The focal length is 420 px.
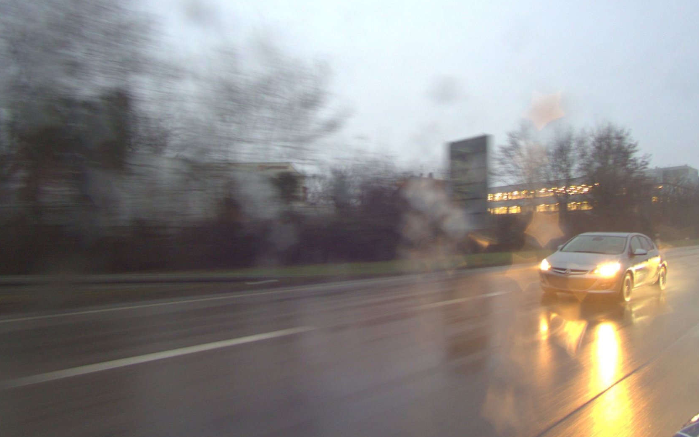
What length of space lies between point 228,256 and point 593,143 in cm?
3378

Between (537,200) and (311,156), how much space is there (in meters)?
23.1

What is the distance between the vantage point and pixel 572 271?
29.4 feet

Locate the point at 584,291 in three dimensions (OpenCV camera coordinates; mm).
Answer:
(5027, 1505, 8816)

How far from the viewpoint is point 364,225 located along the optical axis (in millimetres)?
19238

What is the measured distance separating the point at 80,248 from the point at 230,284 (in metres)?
4.71

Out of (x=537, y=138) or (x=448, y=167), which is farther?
(x=537, y=138)

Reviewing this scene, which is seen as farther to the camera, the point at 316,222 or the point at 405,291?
the point at 316,222

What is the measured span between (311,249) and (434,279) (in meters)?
6.50

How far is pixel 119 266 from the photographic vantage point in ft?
41.2

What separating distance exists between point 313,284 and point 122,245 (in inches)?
246

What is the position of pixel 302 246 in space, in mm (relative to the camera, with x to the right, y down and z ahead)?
(-1816, 1035, 16106)

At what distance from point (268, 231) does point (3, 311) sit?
8.83 meters

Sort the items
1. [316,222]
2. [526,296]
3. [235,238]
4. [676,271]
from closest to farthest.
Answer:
[526,296] < [676,271] < [235,238] < [316,222]

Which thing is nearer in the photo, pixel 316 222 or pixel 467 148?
pixel 316 222

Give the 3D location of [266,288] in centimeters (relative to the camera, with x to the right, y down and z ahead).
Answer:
(-201, 164, 1014)

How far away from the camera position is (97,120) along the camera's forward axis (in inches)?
554

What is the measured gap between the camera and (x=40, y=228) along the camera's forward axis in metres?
12.2

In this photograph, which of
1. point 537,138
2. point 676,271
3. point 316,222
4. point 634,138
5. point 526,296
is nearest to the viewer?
point 526,296

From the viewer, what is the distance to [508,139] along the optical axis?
39.3 metres

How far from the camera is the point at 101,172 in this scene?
42.0ft

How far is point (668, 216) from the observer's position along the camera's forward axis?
6219cm

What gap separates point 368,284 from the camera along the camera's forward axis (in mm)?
10994
